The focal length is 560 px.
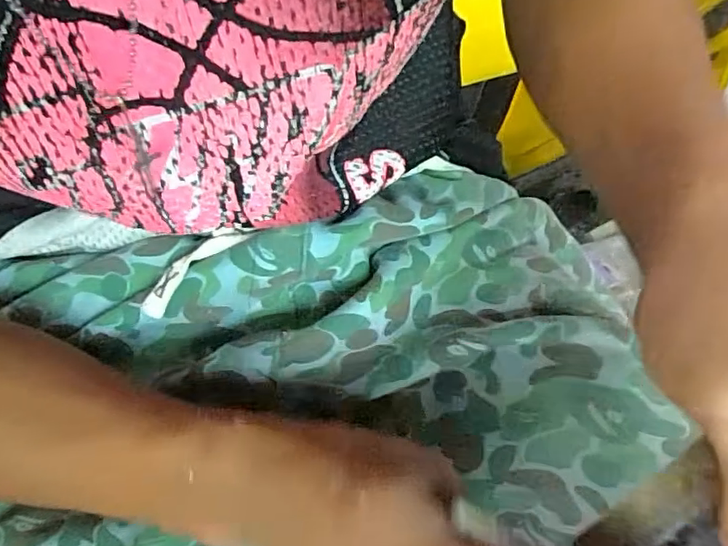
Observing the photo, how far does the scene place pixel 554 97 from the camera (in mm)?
293

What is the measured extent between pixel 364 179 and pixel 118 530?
0.203 m

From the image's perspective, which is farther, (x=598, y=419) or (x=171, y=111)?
(x=598, y=419)

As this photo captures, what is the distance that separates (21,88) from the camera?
19.1 cm

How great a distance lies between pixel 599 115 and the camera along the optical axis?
0.262 metres

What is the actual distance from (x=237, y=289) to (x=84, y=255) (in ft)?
0.314

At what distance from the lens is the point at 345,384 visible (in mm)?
281

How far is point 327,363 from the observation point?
10.93 inches

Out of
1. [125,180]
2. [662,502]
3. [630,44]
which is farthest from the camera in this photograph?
[630,44]

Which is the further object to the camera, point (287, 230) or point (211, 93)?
point (287, 230)

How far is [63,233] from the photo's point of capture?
0.937 feet

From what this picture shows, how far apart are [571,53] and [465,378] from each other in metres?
0.165

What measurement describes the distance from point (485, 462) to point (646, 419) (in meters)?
0.082

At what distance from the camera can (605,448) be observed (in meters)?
0.281

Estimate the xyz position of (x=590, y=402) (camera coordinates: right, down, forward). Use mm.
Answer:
(116, 68, 290)

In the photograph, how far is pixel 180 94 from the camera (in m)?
0.210

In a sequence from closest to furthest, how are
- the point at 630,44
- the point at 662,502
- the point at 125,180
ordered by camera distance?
the point at 662,502
the point at 125,180
the point at 630,44

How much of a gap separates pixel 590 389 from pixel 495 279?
79 millimetres

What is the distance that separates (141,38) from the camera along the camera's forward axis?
0.197 m

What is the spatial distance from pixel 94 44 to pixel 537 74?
0.707ft

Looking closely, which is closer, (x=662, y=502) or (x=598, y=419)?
(x=662, y=502)

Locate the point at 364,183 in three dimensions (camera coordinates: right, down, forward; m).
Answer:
(-0.001, -0.043, 0.285)

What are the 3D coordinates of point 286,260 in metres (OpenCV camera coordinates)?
(-0.038, -0.005, 0.269)
